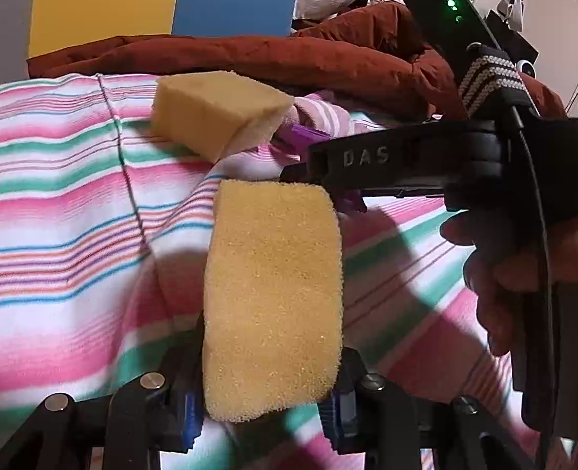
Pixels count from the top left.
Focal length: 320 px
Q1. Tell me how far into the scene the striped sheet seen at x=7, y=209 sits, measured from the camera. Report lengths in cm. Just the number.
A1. 12.7

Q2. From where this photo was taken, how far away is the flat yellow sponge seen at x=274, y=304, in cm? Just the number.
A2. 7.9

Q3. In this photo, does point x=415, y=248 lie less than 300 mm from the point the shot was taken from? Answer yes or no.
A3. yes

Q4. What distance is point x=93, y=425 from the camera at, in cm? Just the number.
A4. 5.7

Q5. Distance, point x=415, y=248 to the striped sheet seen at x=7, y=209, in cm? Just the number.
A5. 26.5

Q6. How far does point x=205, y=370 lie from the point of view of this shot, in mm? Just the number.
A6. 75

